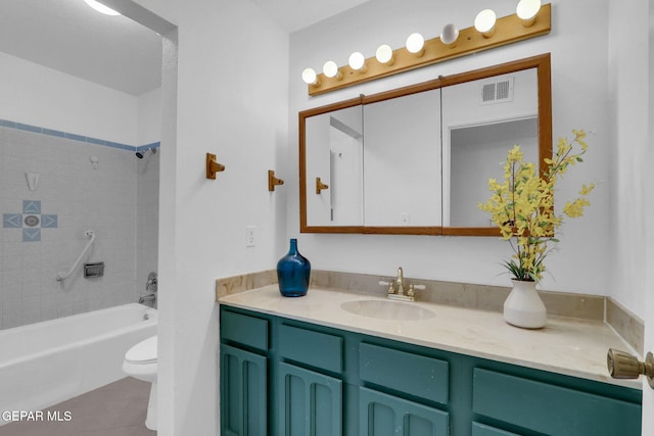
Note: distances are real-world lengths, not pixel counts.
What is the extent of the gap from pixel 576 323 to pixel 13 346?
353cm

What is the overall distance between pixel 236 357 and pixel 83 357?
1567 mm

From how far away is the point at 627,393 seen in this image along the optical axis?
0.73 meters

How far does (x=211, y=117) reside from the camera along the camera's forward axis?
1.46 meters

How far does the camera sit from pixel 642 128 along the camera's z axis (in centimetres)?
84

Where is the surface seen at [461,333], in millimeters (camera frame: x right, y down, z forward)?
(455, 391, 1032)

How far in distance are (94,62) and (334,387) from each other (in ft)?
9.79

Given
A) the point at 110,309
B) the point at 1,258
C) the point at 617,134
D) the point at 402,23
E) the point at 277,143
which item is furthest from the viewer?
the point at 110,309

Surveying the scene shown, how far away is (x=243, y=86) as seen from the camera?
164 centimetres

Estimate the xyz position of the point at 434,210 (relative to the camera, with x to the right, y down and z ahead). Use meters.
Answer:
(0.52, -0.03, 1.46)

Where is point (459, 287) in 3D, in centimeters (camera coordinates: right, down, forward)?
(61, 32, 140)

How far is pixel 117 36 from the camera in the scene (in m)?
2.11

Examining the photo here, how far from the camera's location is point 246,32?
166 centimetres

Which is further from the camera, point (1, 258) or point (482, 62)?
point (1, 258)

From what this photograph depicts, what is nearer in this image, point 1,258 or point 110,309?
point 1,258

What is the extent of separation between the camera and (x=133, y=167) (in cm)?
314

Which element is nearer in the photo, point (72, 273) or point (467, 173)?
point (467, 173)

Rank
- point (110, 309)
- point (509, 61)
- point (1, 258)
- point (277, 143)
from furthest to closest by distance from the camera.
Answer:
point (110, 309), point (1, 258), point (277, 143), point (509, 61)

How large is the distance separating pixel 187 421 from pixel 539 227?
1.63 m

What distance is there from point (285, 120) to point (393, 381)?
61.6 inches

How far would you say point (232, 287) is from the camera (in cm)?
155

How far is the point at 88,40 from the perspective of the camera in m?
2.15

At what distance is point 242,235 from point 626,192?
1561 millimetres
